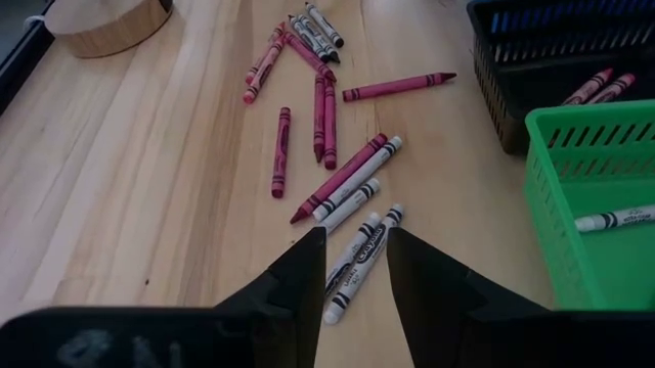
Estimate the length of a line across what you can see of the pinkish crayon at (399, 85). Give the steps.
Real size ≈ 9.1 cm
Opposite edges: (343, 96), (455, 75)
Size in the image = sqrt((455 - 343)^2 + (96 - 75)^2) = 114 px
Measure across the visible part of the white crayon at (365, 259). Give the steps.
Real size ≈ 8.2 cm
Opposite edges: (327, 323), (399, 205)
Size in the image = sqrt((399 - 327)^2 + (323 - 205)^2) = 138 px
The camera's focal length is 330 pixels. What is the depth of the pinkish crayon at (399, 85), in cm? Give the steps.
Depth = focal length * real size / size in the image = 330 * 9.1 / 114 = 26.3 cm
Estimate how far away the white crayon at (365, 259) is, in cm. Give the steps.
Depth = focal length * real size / size in the image = 330 * 8.2 / 138 = 19.6 cm
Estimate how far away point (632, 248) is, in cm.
17.7
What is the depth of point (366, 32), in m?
0.32
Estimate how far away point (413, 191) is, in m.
0.22
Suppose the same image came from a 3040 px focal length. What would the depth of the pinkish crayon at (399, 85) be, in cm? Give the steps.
Depth = focal length * real size / size in the image = 3040 * 9.1 / 114 = 242.7 cm
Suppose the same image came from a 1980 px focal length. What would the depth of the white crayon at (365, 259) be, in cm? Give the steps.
Depth = focal length * real size / size in the image = 1980 * 8.2 / 138 = 117.7 cm
